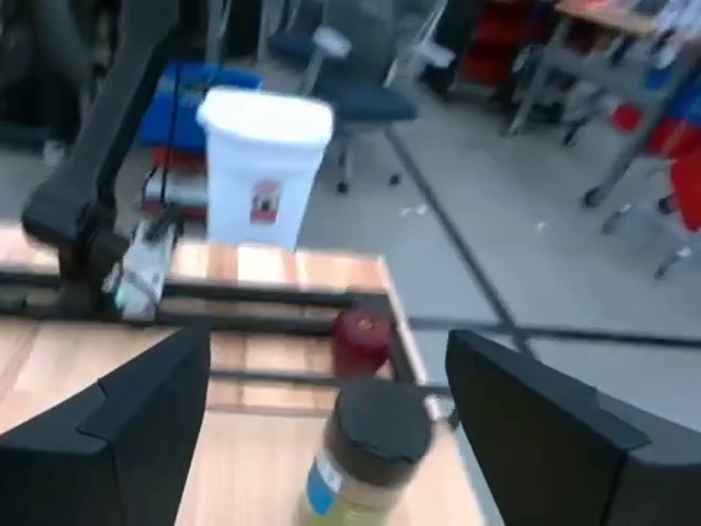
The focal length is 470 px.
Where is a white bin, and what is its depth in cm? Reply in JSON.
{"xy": [262, 167], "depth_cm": 156.5}
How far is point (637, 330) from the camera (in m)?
1.971
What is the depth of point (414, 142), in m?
3.338
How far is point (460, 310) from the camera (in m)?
1.911
